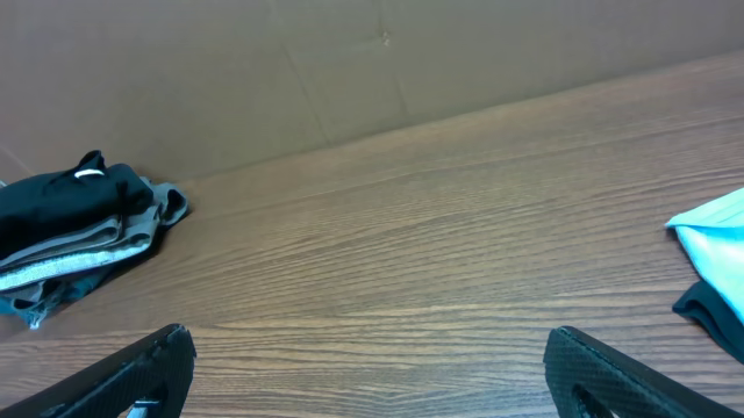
With respect to the gripper, is the light blue cloth at [709, 226] located on the left or on the right?
right
How far past the fingertips, in the pointing direction, is the light blue cloth at [709, 226] (metres)?
0.17
